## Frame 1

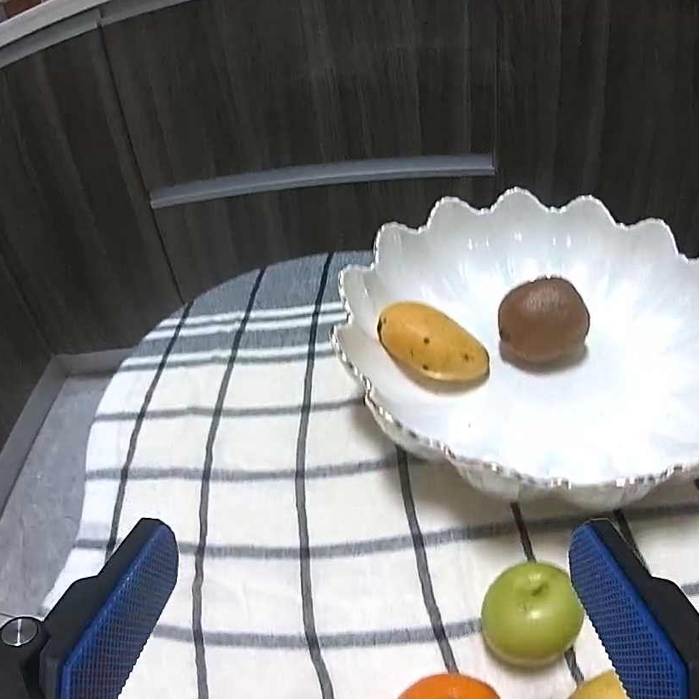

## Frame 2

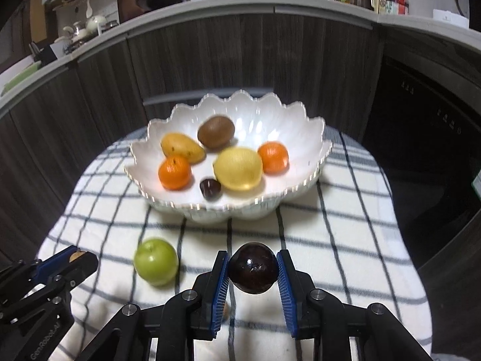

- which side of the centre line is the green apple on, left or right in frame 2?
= left
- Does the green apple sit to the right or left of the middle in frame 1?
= right
